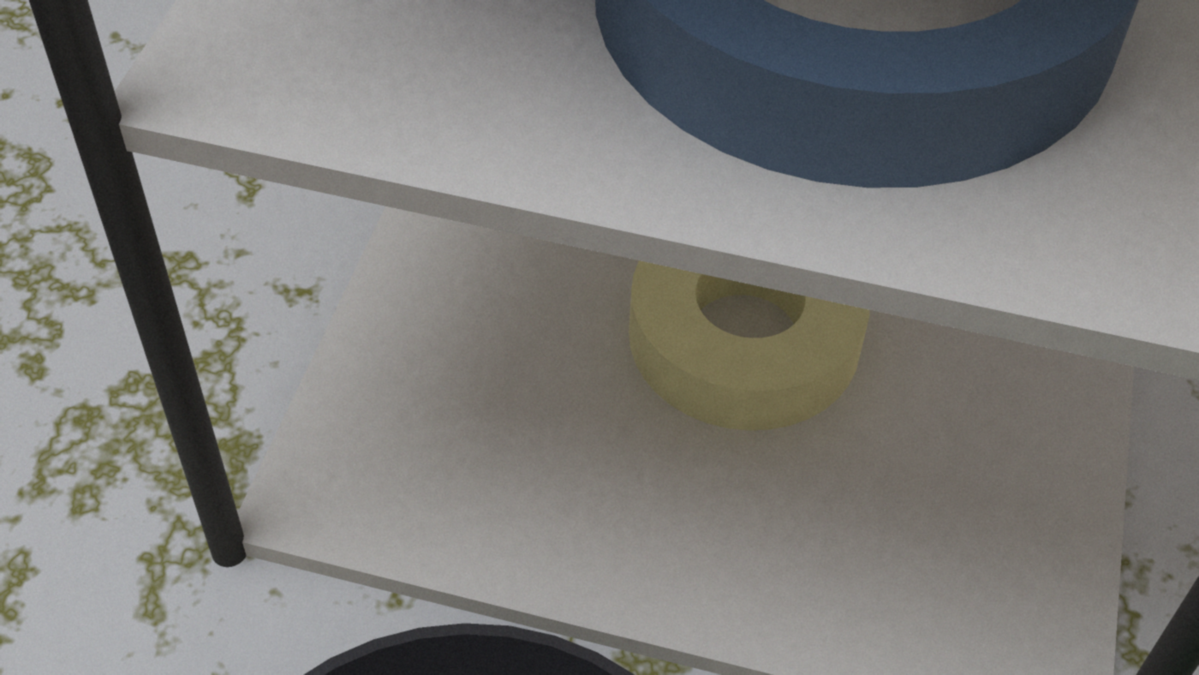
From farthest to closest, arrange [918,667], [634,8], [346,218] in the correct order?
1. [346,218]
2. [918,667]
3. [634,8]

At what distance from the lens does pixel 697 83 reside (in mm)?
294

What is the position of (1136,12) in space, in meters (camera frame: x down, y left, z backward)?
(-0.068, -0.113, -0.331)

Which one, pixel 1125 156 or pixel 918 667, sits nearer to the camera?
pixel 1125 156

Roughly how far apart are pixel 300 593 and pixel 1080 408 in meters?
0.228

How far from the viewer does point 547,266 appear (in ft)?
1.600

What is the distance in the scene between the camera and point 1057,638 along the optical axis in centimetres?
41.2

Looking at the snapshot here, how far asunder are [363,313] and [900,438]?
6.41 inches

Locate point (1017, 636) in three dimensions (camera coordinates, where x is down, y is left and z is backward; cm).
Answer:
(7.8, -10.9, -41.2)

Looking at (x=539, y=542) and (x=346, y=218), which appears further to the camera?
(x=346, y=218)

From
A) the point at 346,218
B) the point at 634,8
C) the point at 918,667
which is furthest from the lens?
the point at 346,218

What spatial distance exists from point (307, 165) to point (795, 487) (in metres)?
0.193

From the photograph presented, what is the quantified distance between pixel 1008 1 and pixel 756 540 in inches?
6.46

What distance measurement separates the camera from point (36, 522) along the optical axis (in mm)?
435

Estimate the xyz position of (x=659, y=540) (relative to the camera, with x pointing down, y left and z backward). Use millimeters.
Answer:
(55, -16, -428)

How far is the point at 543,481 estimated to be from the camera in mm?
438

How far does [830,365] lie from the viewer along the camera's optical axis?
0.442m

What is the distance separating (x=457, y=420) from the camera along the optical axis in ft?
1.479

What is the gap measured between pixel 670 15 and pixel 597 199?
36 mm

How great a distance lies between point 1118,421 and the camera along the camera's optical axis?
45.6cm

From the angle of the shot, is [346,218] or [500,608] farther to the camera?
[346,218]

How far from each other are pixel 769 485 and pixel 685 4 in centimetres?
18.2

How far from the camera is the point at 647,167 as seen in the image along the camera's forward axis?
0.299 metres
